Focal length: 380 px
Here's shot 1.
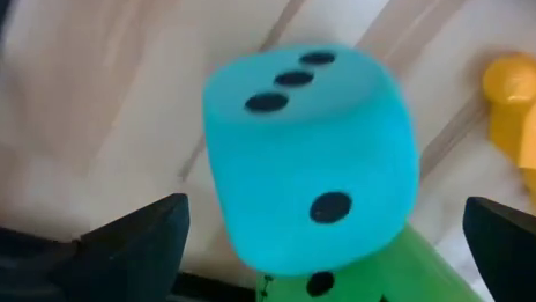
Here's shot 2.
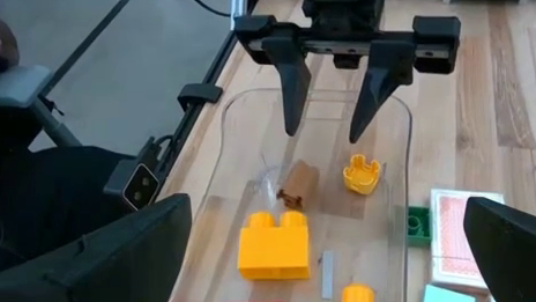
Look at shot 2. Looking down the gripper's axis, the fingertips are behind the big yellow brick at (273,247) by 18.8 cm.
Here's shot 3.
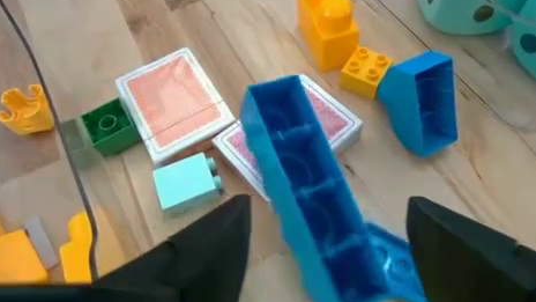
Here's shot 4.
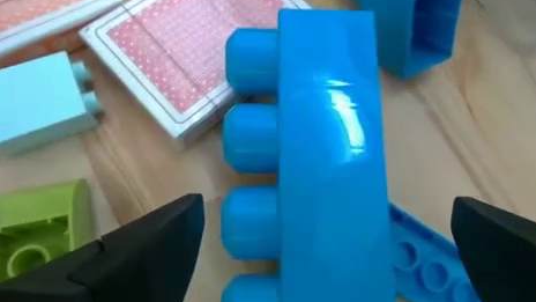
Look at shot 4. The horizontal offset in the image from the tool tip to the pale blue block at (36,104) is 11.8 cm left.
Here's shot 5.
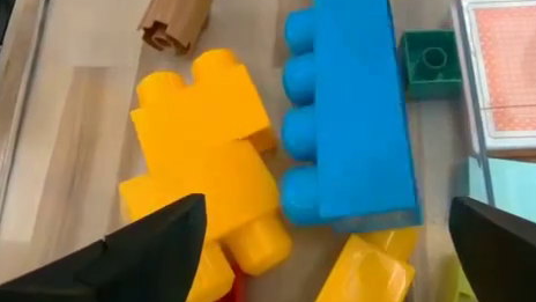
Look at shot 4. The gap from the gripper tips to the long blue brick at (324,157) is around 2.9 cm.
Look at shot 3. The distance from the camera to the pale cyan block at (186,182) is 26.1 cm.
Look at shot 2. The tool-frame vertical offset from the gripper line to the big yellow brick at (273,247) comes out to 14.6 cm down.
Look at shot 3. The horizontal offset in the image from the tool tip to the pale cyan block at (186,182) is 8.6 cm left.
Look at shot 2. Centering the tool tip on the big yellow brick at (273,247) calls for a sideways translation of 3.0 cm left.
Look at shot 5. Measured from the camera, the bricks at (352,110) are 16.5 cm away.
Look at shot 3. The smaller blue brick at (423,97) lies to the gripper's right.
